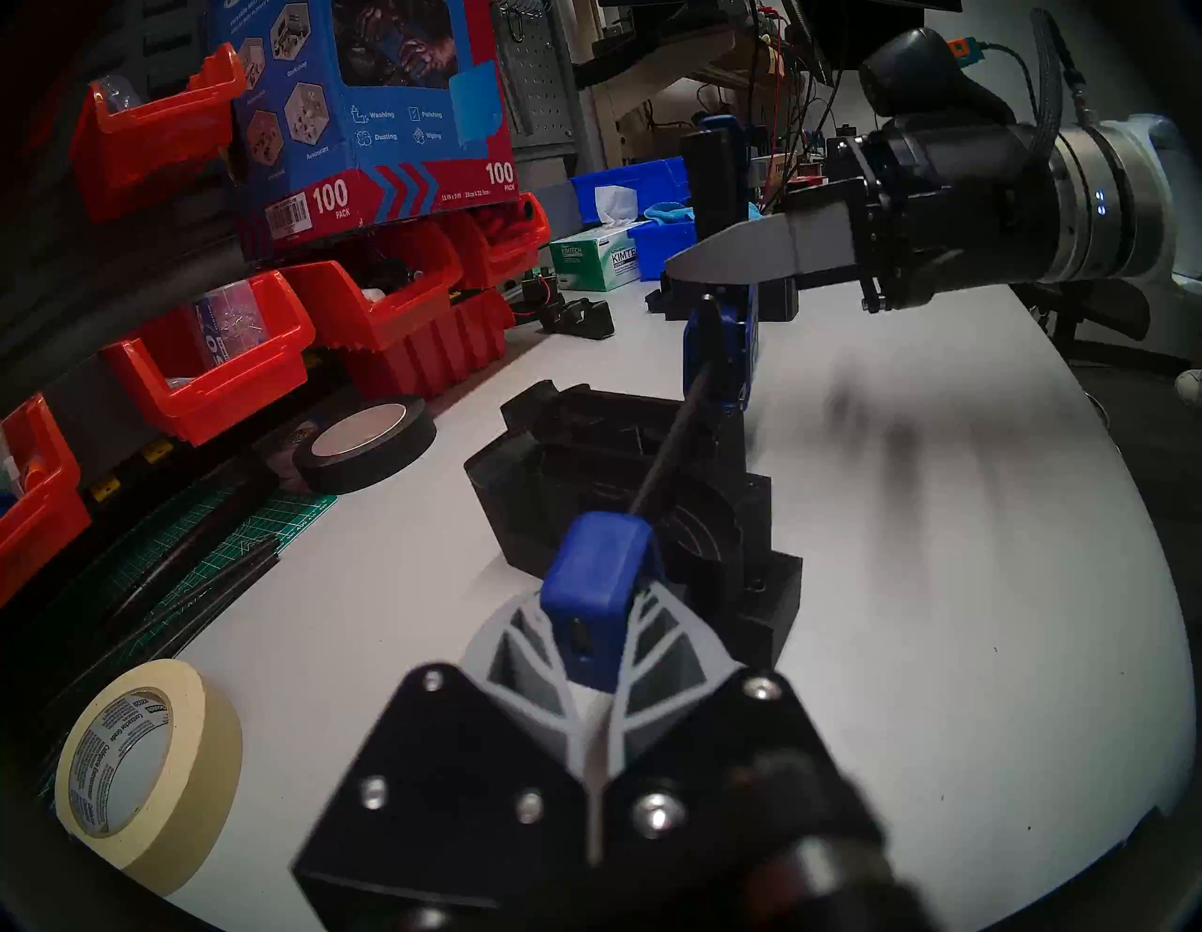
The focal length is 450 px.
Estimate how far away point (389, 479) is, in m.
0.320
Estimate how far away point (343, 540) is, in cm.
26.8
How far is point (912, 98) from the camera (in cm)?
14.9
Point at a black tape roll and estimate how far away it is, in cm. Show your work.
Position in the image: (366, 441)
Opposite edges: (306, 480), (428, 413)
Apparent size = √((428 − 306)² + (480 − 413)²) = 139 px
True size ≈ 10.2 cm
Distance from the camera = focal length × true size ÷ apparent size = 450 × 10.2 ÷ 139 = 33.0 cm
